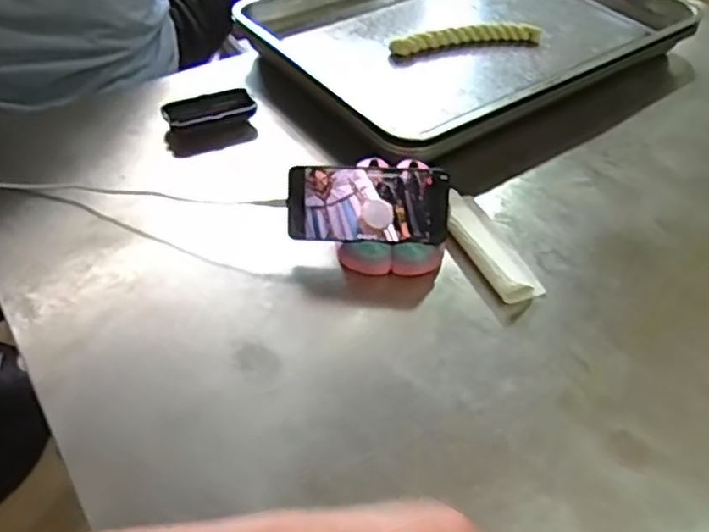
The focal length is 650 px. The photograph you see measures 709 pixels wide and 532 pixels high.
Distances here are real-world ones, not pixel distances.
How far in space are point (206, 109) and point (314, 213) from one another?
0.808 feet

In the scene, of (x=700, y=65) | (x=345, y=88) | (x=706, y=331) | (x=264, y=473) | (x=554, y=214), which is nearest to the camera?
(x=264, y=473)

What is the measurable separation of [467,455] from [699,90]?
0.675m

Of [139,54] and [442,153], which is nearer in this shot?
[442,153]

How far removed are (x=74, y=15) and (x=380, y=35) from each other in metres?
0.421

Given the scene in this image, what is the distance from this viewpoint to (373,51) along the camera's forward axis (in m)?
0.921

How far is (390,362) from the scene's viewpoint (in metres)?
0.590

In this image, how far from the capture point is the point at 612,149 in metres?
0.800

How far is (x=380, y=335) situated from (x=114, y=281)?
0.262 meters

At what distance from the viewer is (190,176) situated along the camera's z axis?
0.769 m

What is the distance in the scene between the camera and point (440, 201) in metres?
0.638

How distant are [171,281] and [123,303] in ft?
0.159

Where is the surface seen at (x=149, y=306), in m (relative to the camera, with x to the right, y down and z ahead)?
(-0.193, 0.038, 0.620)

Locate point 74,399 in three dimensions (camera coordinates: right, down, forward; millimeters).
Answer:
(-231, 110, 543)

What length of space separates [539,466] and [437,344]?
0.142 meters

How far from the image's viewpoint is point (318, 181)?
2.095 ft

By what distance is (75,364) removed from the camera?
1.869 feet

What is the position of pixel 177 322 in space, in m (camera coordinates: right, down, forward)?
(-0.163, 0.052, 0.607)

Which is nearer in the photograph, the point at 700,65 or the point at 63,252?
the point at 63,252

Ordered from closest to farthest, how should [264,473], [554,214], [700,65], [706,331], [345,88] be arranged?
[264,473]
[706,331]
[554,214]
[345,88]
[700,65]

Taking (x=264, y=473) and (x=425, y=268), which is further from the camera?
(x=425, y=268)

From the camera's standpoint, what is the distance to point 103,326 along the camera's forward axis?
0.601 metres

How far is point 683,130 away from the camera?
2.697 feet
